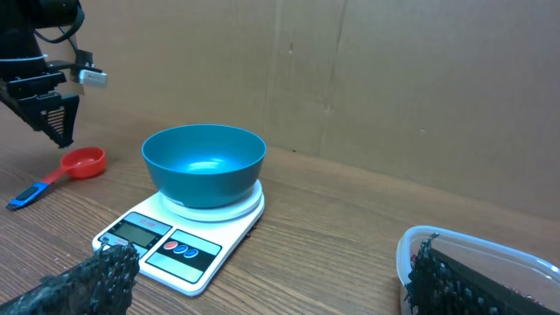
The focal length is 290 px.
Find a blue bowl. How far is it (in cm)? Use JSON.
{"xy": [203, 157], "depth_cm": 45.9}
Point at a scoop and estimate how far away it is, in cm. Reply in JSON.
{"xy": [84, 161], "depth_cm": 49.0}
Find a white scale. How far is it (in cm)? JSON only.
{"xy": [185, 239], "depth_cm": 34.0}
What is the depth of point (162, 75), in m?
0.763
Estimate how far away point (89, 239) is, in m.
0.351
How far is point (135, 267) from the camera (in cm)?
9.5
